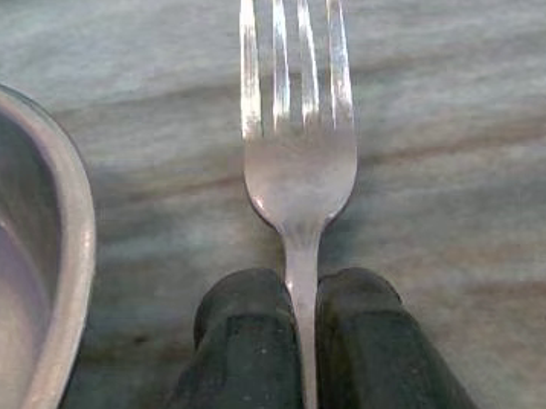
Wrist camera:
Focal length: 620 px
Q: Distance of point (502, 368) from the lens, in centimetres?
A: 9.3 centimetres
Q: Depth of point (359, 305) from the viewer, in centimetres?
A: 8.5 centimetres
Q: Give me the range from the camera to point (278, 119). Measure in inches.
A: 5.6 inches
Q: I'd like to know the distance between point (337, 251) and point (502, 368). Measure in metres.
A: 0.037 metres
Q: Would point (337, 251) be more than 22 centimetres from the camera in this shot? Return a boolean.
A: false
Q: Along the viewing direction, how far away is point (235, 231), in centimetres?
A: 12.5 centimetres
